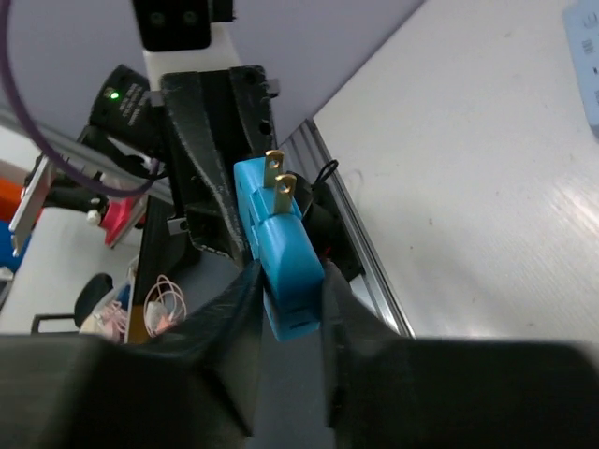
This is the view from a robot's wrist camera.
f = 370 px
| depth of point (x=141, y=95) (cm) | 27.1 |
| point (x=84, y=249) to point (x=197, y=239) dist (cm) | 214.9 |
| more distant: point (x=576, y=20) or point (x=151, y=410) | point (x=576, y=20) |
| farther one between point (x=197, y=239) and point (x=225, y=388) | point (x=197, y=239) |
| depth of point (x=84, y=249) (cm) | 201.7 |
